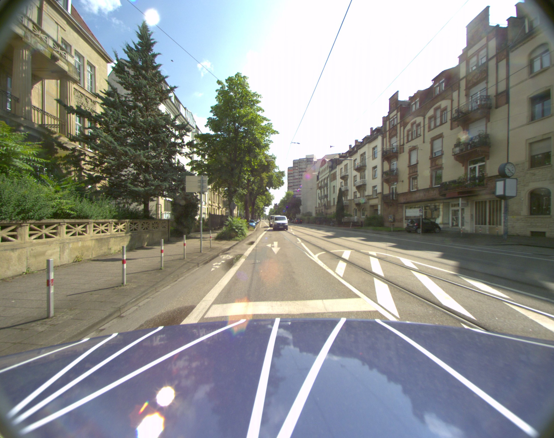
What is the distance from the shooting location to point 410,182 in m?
26.4

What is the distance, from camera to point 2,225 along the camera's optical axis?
177 inches

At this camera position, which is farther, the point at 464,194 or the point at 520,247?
the point at 464,194

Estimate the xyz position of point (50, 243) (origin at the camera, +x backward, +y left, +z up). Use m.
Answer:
(-5.58, 6.51, -0.63)

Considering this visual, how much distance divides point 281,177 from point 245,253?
29695 millimetres

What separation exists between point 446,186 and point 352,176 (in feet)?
79.5

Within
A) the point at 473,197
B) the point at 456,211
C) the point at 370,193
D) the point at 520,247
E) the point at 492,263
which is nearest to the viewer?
the point at 492,263

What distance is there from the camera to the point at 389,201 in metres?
29.5

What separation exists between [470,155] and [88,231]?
94.0 feet

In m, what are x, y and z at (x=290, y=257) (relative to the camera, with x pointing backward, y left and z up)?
(-8.43, -0.52, -1.55)

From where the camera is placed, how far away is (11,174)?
5900mm

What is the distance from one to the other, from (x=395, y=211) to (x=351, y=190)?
1568 cm

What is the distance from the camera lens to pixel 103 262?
22.8 ft

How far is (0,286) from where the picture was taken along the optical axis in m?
4.44

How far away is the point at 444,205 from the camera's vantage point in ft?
70.6

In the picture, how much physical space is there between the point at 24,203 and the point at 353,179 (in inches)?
1789

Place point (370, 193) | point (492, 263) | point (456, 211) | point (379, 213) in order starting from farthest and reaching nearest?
1. point (370, 193)
2. point (379, 213)
3. point (456, 211)
4. point (492, 263)

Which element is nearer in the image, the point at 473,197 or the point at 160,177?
the point at 160,177

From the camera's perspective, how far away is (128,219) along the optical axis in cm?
918

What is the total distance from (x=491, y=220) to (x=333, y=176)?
4051 centimetres

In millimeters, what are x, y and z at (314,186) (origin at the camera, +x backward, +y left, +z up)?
(-78120, -14650, 13753)

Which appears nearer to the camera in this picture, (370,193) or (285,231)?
(285,231)

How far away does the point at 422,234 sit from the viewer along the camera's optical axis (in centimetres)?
1958
